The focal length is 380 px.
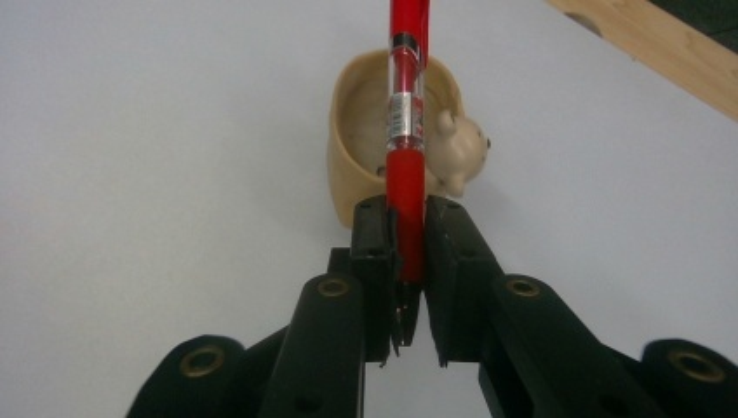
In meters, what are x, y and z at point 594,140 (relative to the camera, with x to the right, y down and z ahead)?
(0.170, -0.052, 0.283)

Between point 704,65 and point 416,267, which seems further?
point 704,65

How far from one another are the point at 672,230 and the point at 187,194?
333 millimetres

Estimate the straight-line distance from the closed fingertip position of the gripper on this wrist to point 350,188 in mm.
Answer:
80

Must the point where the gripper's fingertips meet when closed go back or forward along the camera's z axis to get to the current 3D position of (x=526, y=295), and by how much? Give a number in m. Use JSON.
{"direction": "back", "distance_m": 0.046}

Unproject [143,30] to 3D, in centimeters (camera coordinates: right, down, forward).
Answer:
(-16.4, -13.0, 27.3)

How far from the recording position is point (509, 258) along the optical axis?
0.813ft

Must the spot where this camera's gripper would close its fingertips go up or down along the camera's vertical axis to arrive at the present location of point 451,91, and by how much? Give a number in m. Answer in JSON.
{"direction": "up", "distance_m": 0.066}

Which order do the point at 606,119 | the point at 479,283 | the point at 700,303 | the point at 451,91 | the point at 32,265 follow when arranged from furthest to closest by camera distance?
1. the point at 606,119
2. the point at 700,303
3. the point at 32,265
4. the point at 451,91
5. the point at 479,283

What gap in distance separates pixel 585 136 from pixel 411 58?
0.793 ft

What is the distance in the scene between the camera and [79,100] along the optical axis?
0.824 feet

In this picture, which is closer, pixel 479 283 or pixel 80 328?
pixel 479 283

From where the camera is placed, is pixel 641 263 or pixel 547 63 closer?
pixel 641 263

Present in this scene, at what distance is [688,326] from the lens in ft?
0.81

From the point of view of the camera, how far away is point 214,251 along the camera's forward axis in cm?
22.9

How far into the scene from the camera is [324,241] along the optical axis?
0.24 meters

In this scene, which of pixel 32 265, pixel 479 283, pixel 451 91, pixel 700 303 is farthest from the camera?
pixel 700 303

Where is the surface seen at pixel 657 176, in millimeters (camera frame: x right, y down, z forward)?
(215, -24, 279)

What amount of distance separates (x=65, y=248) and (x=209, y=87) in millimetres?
134

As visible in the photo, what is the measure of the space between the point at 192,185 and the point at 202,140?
1.28 inches

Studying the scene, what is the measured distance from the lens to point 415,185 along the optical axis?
9.1cm

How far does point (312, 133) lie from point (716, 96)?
35.9cm

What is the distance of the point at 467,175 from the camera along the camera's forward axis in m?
0.15

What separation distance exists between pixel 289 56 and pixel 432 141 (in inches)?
6.76

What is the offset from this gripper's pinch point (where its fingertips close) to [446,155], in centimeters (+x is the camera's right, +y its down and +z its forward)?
(2.2, -2.8, 4.0)

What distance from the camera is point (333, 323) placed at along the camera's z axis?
0.199 ft

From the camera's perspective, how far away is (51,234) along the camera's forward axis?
22.3 cm
